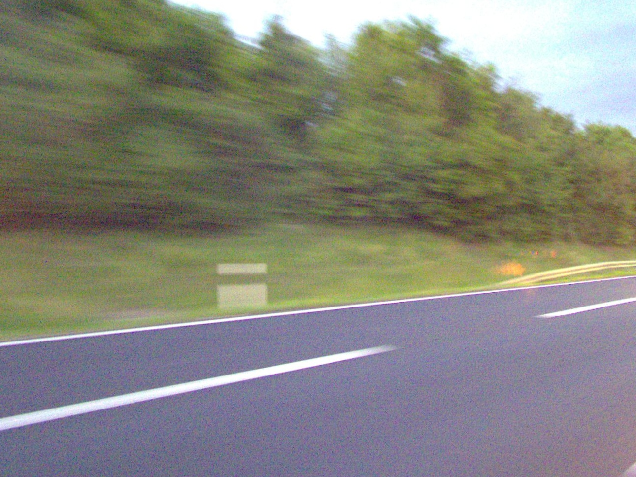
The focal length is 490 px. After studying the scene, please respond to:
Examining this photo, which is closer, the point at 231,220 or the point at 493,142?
the point at 231,220

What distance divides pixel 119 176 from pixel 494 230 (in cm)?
1979

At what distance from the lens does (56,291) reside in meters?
11.1

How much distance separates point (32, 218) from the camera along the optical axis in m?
13.2

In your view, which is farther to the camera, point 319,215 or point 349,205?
point 349,205

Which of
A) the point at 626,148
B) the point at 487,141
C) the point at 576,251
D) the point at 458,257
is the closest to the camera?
the point at 458,257

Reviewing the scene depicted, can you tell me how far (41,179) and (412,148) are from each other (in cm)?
1497

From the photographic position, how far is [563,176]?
3110cm

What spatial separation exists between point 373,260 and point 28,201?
1188 cm

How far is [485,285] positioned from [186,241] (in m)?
10.5

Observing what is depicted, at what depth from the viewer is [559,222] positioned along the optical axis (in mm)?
32209

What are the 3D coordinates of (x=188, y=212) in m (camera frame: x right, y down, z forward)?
(-4.12, -0.80, 15.54)

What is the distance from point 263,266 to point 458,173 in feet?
42.6

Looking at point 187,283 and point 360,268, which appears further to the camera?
point 360,268

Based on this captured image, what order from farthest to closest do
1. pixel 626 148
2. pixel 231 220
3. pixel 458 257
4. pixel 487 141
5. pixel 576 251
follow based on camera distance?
pixel 626 148
pixel 576 251
pixel 487 141
pixel 458 257
pixel 231 220

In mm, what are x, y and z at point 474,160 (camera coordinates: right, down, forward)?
(7577, -3630, 23859)

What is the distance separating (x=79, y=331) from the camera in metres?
8.62

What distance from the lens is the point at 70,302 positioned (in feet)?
35.7

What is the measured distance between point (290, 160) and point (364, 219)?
479 centimetres

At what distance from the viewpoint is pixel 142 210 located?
14244 millimetres

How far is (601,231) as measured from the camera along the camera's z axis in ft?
126

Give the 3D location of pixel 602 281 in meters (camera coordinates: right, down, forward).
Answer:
(11.71, 1.71, 20.36)

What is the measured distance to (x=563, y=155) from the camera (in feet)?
124
